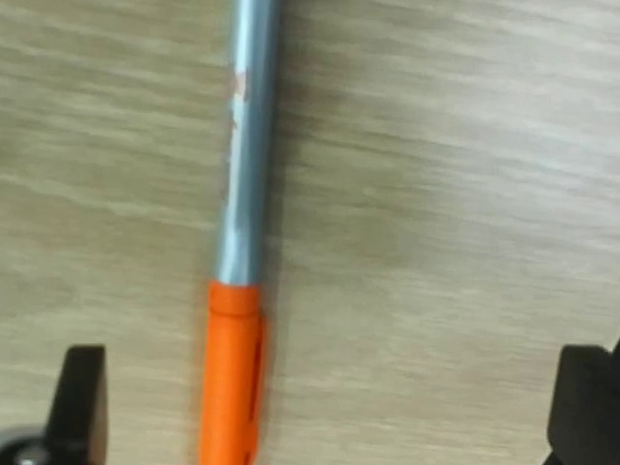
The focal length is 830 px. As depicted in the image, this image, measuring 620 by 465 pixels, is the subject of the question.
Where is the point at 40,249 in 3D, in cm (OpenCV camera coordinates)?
(-6.5, 0.4, 19.2)

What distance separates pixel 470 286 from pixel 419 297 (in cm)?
1.3

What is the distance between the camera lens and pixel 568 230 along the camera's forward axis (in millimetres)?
215

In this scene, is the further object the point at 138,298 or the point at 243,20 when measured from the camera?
the point at 138,298

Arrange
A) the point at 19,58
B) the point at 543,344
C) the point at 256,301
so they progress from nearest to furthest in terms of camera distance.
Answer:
the point at 19,58, the point at 256,301, the point at 543,344

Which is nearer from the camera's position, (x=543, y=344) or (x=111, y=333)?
(x=111, y=333)

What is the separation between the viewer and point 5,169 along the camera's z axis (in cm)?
18.3

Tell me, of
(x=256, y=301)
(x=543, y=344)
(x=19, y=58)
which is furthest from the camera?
(x=543, y=344)

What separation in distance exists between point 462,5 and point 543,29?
0.064ft

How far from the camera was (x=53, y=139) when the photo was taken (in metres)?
0.182

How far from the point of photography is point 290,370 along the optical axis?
0.217 meters

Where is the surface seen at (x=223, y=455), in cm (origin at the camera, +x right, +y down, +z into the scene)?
(-2.2, 5.7, 21.0)

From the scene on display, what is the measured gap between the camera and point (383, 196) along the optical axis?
20.2 cm

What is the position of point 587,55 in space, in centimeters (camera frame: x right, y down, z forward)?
(6.0, -3.9, 19.8)

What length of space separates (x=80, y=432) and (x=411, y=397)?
123mm

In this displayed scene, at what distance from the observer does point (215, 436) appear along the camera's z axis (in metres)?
0.208

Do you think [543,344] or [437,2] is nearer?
[437,2]

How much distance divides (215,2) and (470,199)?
7.6cm

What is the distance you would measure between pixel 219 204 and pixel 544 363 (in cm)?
9.7

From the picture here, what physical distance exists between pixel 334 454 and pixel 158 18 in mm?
125

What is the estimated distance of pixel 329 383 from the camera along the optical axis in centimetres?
22.0

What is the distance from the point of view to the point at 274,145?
0.193 meters

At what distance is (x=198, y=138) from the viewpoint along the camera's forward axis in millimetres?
188
